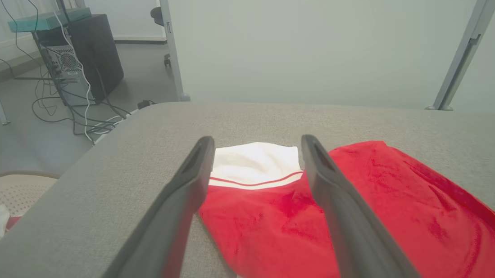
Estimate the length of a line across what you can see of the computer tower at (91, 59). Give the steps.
Physical span ≈ 45.5 cm
Opposite edges: (49, 72), (117, 52)
Span in pixels = √((117 − 49)² + (72 − 52)²) = 71 px
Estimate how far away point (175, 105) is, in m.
0.56
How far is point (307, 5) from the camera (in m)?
0.69
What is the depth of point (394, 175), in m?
0.29
